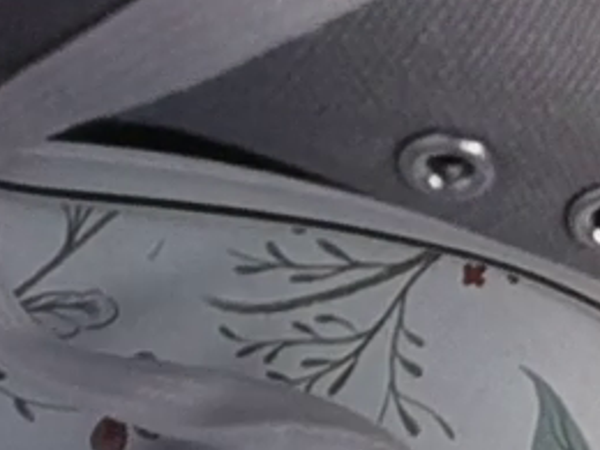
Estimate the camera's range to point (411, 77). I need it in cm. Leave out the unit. 6.6
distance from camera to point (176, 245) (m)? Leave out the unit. 0.109
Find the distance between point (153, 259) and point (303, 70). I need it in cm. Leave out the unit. 4.9
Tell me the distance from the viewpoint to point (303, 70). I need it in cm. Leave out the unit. 6.8
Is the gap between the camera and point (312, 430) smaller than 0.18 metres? yes
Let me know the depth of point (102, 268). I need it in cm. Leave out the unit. 10.7
